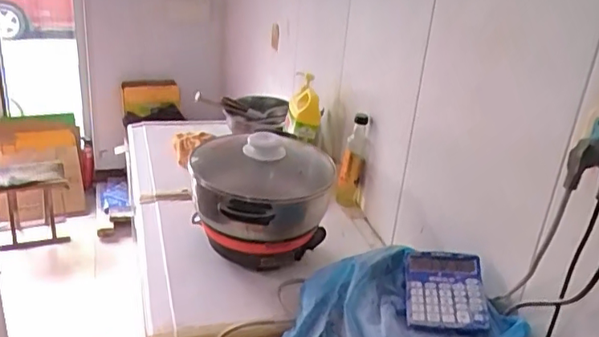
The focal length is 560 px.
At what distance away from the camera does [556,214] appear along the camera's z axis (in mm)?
723

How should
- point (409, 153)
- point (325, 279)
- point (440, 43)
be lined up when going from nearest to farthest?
point (325, 279) → point (440, 43) → point (409, 153)

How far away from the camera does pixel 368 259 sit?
0.932 metres

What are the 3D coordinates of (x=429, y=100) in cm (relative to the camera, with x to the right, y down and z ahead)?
(26.0, -13.6, 111.9)

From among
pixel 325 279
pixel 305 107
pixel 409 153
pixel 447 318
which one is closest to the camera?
pixel 447 318

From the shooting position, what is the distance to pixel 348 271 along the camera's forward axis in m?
0.916

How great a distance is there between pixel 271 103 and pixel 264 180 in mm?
628

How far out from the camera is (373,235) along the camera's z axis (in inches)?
52.68

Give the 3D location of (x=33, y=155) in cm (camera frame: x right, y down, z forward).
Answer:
(-126.9, -6.3, 266.6)

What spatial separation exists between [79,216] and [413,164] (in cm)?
190.4

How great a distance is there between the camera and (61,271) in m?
2.481

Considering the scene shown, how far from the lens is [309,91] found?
1494 mm

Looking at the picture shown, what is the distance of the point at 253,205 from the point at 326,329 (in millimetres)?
249

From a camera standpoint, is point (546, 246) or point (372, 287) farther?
point (372, 287)

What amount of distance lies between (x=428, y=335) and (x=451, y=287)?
0.101m

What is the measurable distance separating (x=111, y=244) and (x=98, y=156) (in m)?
0.415

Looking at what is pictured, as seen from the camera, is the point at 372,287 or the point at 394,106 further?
the point at 394,106

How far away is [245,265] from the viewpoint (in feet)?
3.688

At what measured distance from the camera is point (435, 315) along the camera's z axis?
2.768ft

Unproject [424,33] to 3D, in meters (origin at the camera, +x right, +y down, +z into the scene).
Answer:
(0.245, -0.265, 1.097)

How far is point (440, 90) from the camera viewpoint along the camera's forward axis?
109.3cm

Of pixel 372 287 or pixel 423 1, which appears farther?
pixel 423 1

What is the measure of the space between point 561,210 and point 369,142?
0.703 metres
